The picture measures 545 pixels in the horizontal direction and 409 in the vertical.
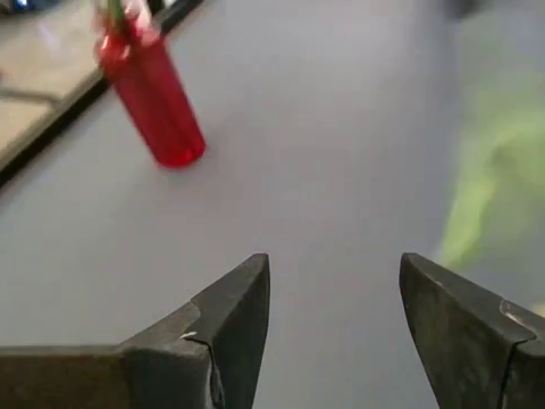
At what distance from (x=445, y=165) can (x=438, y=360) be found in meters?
0.263

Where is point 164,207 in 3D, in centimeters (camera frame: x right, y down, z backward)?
(-9.4, 0.2, -32.8)

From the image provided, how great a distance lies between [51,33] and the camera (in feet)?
8.486

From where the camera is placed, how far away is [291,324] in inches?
9.54

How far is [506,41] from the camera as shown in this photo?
0.408 metres

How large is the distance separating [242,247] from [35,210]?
204mm

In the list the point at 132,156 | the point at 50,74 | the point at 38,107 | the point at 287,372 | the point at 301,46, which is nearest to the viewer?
the point at 287,372

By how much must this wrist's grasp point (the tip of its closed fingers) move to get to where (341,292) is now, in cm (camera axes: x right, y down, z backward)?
(2.9, 4.1, -14.2)

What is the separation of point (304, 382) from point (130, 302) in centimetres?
13.9

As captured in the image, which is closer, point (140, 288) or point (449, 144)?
point (140, 288)

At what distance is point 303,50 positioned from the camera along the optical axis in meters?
0.458

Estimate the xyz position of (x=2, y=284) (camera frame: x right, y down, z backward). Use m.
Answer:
(-0.211, 0.063, -0.303)

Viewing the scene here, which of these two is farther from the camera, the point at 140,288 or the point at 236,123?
the point at 236,123

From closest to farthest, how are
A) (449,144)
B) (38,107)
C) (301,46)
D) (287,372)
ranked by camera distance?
(287,372) → (449,144) → (301,46) → (38,107)

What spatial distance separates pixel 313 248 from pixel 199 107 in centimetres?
22.7

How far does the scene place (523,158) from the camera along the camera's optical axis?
297mm

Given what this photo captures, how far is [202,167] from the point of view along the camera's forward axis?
0.353 metres

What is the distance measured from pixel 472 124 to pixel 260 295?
0.324 metres

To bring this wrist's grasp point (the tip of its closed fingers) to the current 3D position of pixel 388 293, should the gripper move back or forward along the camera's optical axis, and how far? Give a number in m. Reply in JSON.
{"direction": "forward", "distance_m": 0.136}

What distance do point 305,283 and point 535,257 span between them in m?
0.162

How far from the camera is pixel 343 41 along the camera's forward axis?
0.458m

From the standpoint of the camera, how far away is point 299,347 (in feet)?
0.762

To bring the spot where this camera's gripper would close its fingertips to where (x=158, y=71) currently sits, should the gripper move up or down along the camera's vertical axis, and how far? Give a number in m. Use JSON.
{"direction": "up", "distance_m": 0.125}

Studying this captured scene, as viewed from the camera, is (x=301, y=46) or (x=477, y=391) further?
(x=301, y=46)

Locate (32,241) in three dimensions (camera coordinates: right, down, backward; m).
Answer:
(-0.204, 0.031, -0.327)

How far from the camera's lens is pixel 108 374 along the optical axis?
3.7 centimetres

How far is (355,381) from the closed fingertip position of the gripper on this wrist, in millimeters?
139
